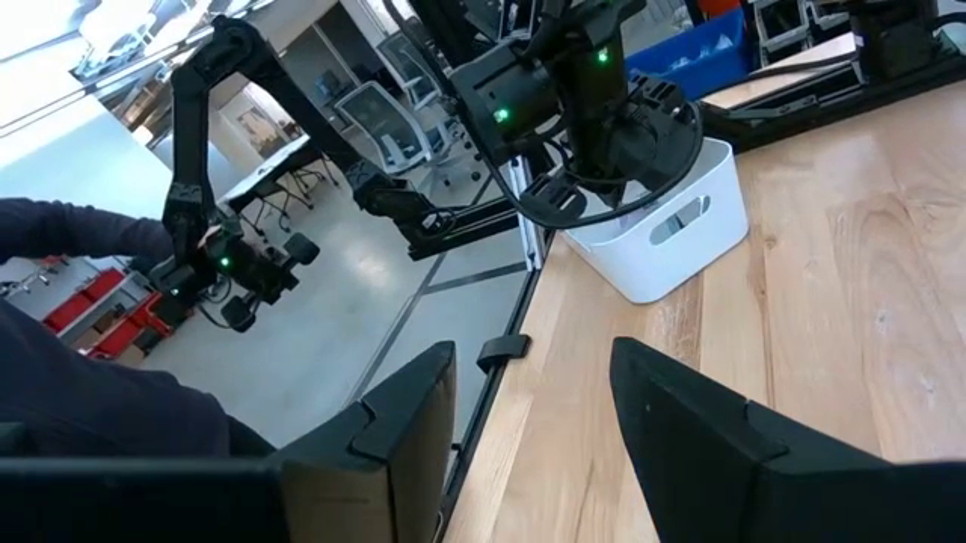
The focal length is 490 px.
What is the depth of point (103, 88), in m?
4.066
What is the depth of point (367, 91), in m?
3.304
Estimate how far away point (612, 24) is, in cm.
33.8
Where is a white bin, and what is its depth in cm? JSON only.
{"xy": [655, 246], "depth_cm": 39.5}
